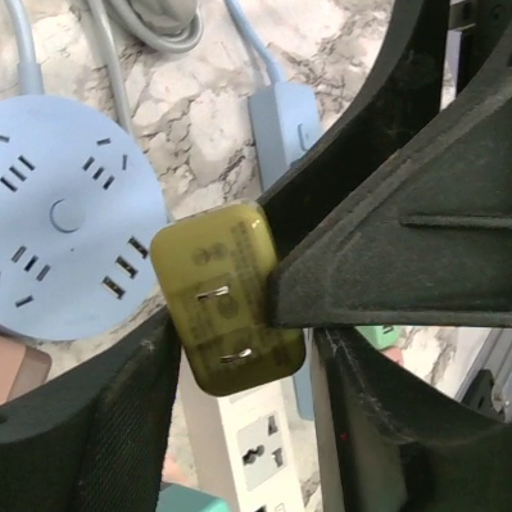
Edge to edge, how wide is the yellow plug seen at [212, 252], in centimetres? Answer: It measures about 2.2 cm.
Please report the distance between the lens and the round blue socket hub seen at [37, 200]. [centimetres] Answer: I'd say 23.3 cm.
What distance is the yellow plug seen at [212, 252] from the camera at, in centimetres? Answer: Somewhere near 12.2 cm.
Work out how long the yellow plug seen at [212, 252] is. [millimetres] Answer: It's 41 mm long.
